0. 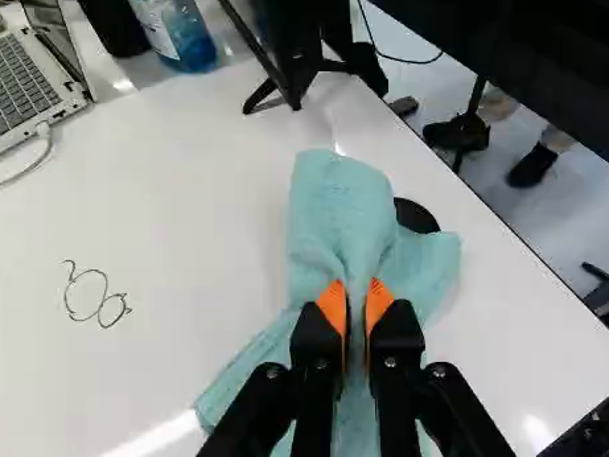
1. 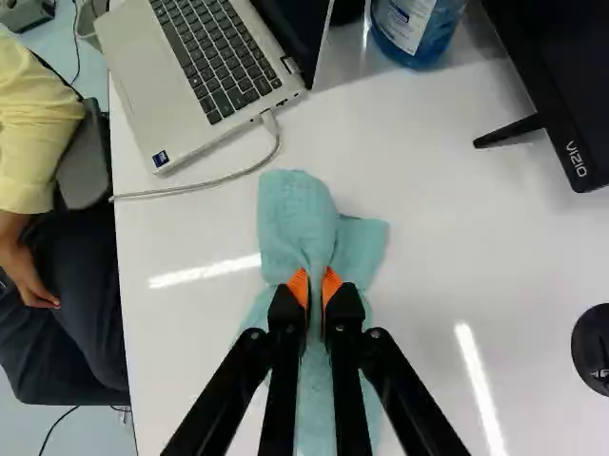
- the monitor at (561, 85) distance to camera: 18.9 cm
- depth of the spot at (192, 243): 26.4 cm
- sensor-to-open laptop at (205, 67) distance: 29.5 cm
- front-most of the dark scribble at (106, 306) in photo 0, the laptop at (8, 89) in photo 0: the dark scribble
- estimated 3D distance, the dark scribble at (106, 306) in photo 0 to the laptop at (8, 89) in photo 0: 39.8 cm
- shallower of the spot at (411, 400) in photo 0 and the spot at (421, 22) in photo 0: the spot at (411, 400) in photo 0
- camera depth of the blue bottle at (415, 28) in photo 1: 23.5 cm
